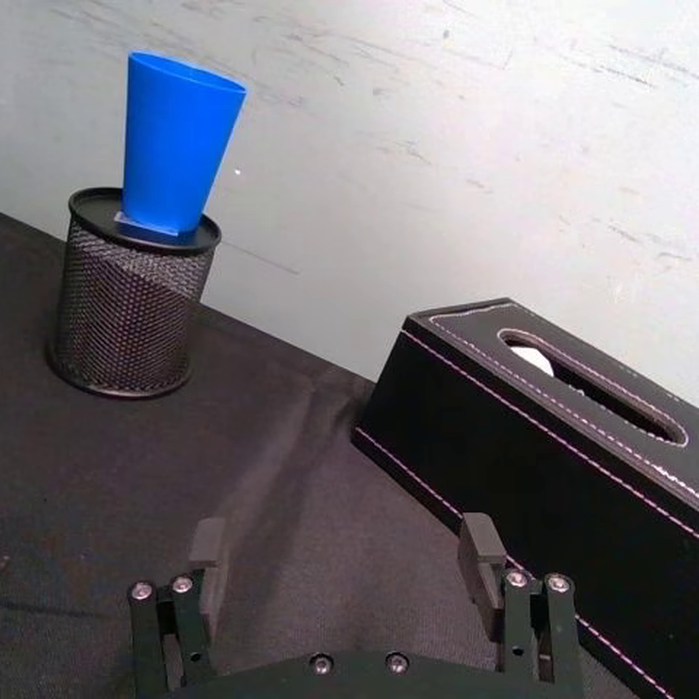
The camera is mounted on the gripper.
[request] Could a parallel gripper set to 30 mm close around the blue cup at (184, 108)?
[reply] no
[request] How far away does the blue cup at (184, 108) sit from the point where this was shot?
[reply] about 28.1 cm
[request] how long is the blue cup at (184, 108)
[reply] about 9.4 cm
